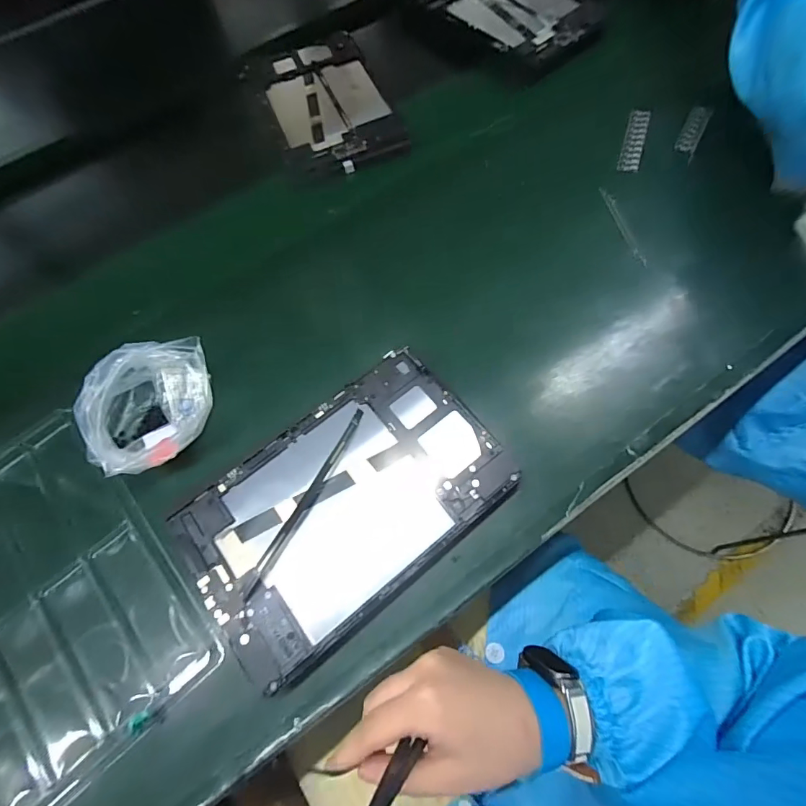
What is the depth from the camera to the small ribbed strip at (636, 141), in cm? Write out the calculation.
Opposite edges: (641, 110), (626, 172)
Real size across the line of sight ≈ 7.4 cm
Size in pixels = √((641 − 626)² + (172 − 110)²) = 64 px
Focal length ≈ 430 px
Depth = focal length × real size ÷ size in pixels = 430 × 7.4 ÷ 64 = 49.7 cm
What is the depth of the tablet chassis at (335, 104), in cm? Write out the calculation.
Opposite edges: (283, 51), (353, 173)
Real size across the line of sight ≈ 17.7 cm
Size in pixels = √((353 − 283)² + (173 − 51)²) = 141 px
Depth = focal length × real size ÷ size in pixels = 430 × 17.7 ÷ 141 = 54.0 cm
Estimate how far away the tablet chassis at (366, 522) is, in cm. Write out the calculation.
Opposite edges: (213, 618), (475, 415)
Real size across the line of sight ≈ 25.6 cm
Size in pixels = √((475 − 213)² + (618 − 415)²) = 331 px
Depth = focal length × real size ÷ size in pixels = 430 × 25.6 ÷ 331 = 33.3 cm
